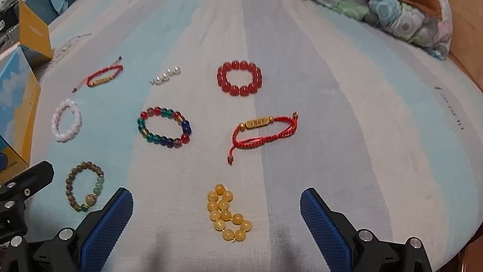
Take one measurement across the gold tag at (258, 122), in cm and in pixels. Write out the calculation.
Actual size ≈ 3.1 cm
Edge pixels: (245, 125), (270, 120)
Apparent size = √((270 - 245)² + (125 - 120)²) = 25 px
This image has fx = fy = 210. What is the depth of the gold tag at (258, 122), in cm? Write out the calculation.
Distance = focal length × actual size / apparent size = 210 × 3.1 / 25 = 26.0 cm
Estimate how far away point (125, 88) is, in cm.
29.8
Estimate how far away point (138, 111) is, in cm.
26.5
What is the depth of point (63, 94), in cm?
30.6
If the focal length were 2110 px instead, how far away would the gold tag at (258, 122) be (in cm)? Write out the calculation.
Distance = focal length × actual size / apparent size = 2110 × 3.1 / 25 = 261.6 cm
